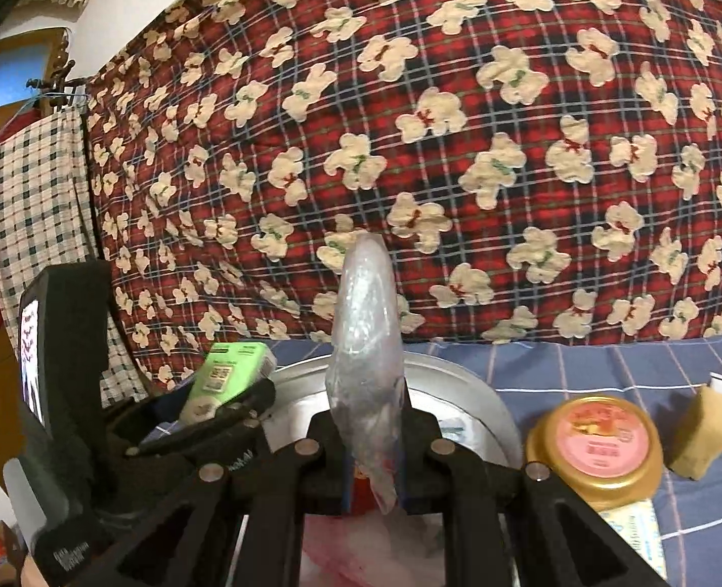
Q: How far back from the lens is pixel (444, 134)?
A: Approximately 295 millimeters.
Q: How far back from the lens is pixel (213, 166)?
A: Approximately 425 millimeters.
Q: How far back from the lens is the pink lid located at (602, 444)?
A: Approximately 146 millimeters.
Q: How far back from the lens is pixel (359, 527)?
A: Approximately 148 millimeters.
